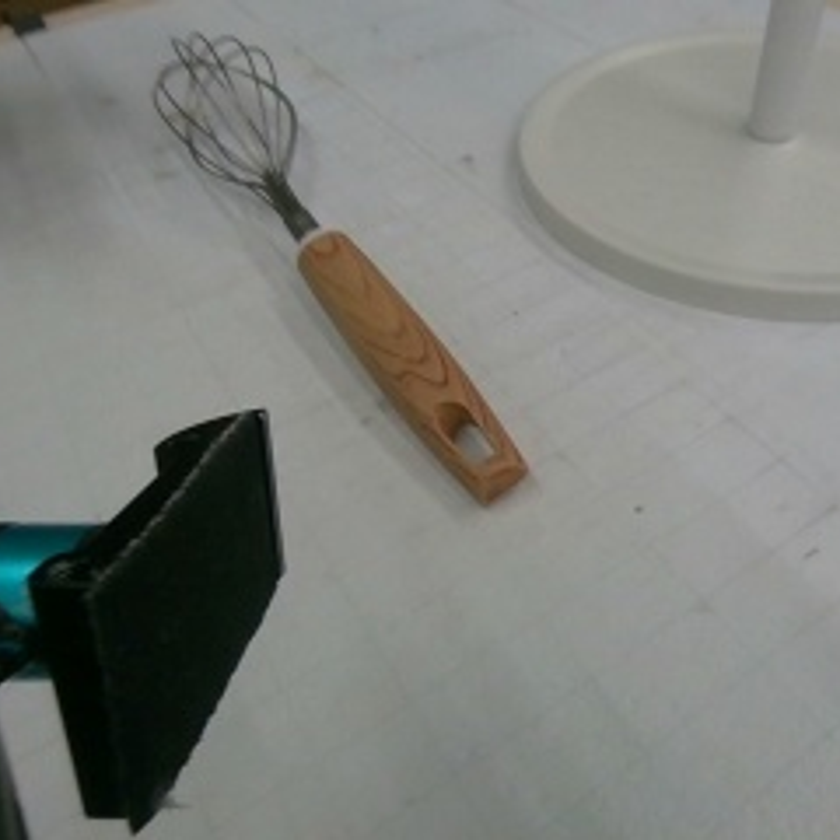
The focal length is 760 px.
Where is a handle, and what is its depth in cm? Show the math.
Position in the image: (414, 369)
Opposite edges: (382, 384), (440, 339)
Size in the image = sqrt((440 - 382)**2 + (384 - 339)**2) = 73 px
Actual size ~ 2.2 cm
Distance = focal length * actual size / size in the image = 760 * 2.2 / 73 = 22.9 cm
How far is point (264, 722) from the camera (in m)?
0.172
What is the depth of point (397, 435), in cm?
22.8
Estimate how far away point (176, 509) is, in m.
0.077
